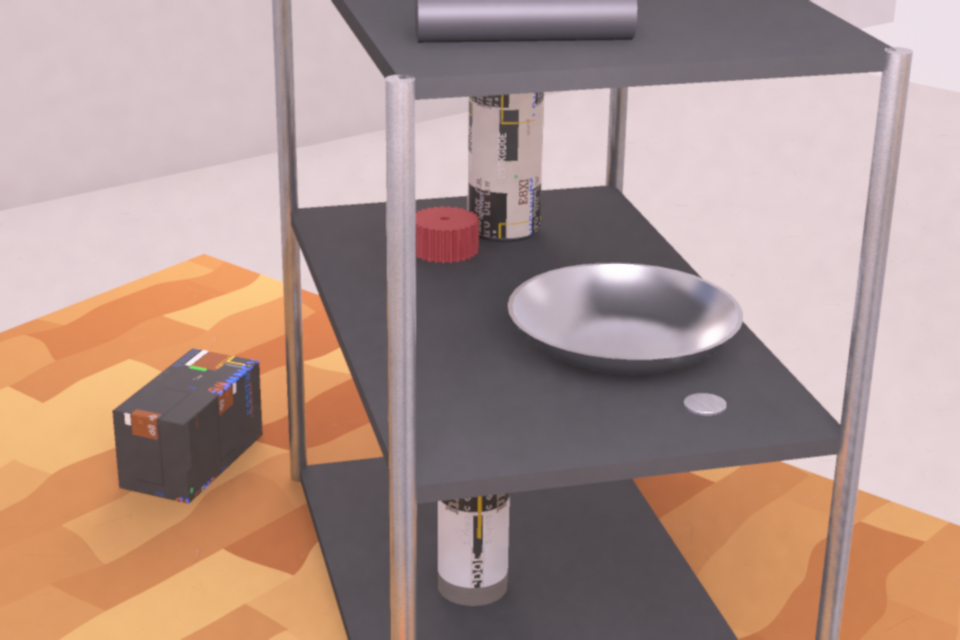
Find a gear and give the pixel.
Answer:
(446, 234)

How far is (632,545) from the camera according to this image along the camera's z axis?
1.23 meters

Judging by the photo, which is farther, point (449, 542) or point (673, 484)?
point (673, 484)

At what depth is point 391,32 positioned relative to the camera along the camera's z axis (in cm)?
85.1

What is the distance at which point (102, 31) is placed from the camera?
14.516 ft

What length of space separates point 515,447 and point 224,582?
37.4 cm

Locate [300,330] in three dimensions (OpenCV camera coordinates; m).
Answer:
(-0.139, 0.008, 1.276)

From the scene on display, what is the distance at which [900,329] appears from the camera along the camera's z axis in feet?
12.50

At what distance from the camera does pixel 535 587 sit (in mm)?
1176

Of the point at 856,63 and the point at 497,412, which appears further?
the point at 497,412

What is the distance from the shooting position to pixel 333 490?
1.30 meters

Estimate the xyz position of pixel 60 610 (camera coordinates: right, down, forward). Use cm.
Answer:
(-29.6, 20.5, 116.1)

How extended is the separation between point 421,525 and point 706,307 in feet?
1.07

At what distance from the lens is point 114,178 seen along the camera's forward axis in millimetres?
4598

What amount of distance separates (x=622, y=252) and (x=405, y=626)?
1.232ft

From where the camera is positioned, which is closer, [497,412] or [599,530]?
[497,412]

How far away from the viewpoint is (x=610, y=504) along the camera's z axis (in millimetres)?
1282

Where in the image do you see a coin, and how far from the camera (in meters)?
[705,404], 0.953 meters

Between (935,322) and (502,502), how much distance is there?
9.564ft
